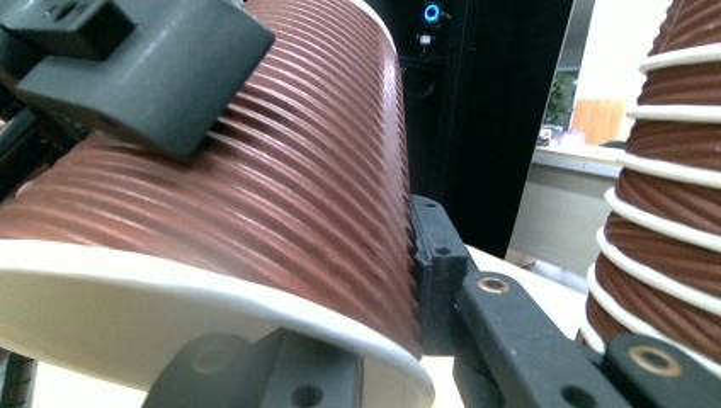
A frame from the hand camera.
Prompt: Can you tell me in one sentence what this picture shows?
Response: A black robotic gripper holds a tipped brown ribbed paper cup, with a stack of similar cups on the right and a dark panel and part of a room in the background.

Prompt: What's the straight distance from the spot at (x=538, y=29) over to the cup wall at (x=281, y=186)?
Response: Around 52.6 inches.

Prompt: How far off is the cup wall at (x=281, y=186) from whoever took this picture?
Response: That's 2.7 inches.

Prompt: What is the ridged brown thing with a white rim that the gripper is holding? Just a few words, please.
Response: A ripple-wall paper cup

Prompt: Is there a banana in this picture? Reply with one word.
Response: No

